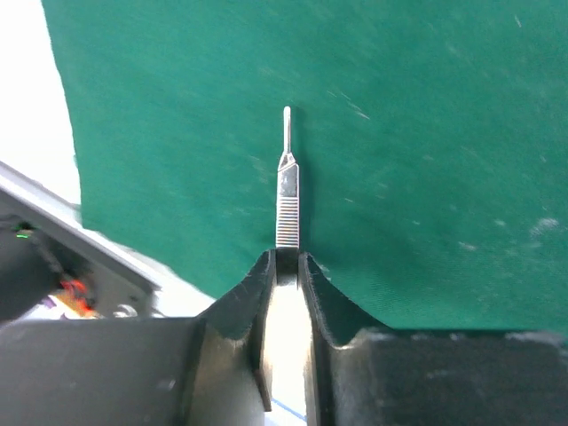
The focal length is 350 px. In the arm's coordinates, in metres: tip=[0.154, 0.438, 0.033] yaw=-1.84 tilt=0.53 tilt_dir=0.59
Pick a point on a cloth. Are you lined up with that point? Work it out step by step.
Cloth: at (429, 104)
Going straight down, the gripper lands at: (287, 260)
Error right in the picture ≈ 0.044 m
Error up in the picture ≈ 0.066 m
Picture right, in the arm's axes = (cos(yaw), sin(yaw)) = (cos(-1.84), sin(-1.84)) = (-0.266, -0.964)
Picture up, in the arm's axes = (-sin(yaw), cos(yaw)) = (0.964, -0.266)
Move = error right * picture right + error up * picture up = 0.044 * (-0.266, -0.964) + 0.066 * (0.964, -0.266) = (0.052, -0.060) m
Goal = tip + move = (0.154, 0.438) + (0.052, -0.060) = (0.206, 0.378) m
Length of the move = sqrt(0.052^2 + (-0.060)^2) = 0.079 m
Lined up (within 0.02 m)? 0.079 >= 0.02, so no
